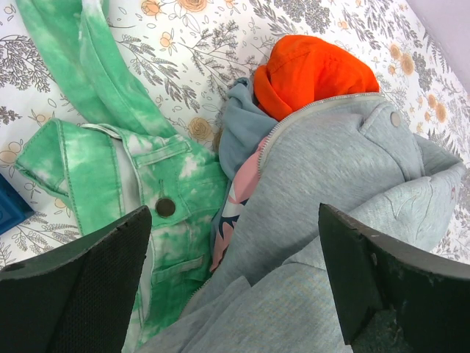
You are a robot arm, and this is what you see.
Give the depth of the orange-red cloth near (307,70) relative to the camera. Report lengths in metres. 0.287 metres
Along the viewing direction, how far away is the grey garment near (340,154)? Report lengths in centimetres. 24.3 centimetres
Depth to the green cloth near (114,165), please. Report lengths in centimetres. 24.5 centimetres
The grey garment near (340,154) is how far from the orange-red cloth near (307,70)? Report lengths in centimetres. 10.1 centimetres
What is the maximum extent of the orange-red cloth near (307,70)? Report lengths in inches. 4.6 inches
